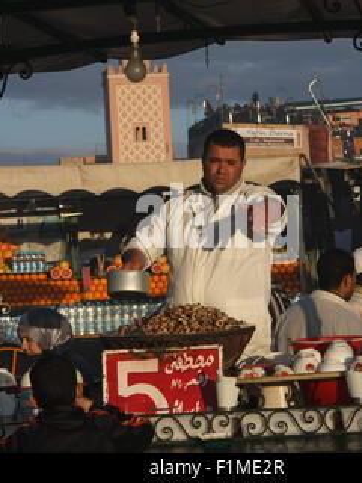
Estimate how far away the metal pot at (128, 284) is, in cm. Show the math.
Edges: (107, 284), (150, 284)
Physical span ≈ 21.0 cm
Span in pixels = 150 − 107 = 43 px
Focal length ≈ 1990 px
Depth = focal length × physical span / span in pixels = 1990 × 21.0 / 43 = 971.9 cm
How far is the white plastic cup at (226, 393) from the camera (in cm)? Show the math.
Edges: (227, 376), (227, 410)
Physical span ≈ 15.5 cm
Span in pixels = 410 − 376 = 34 px
Depth = focal length × physical span / span in pixels = 1990 × 15.5 / 34 = 907.2 cm
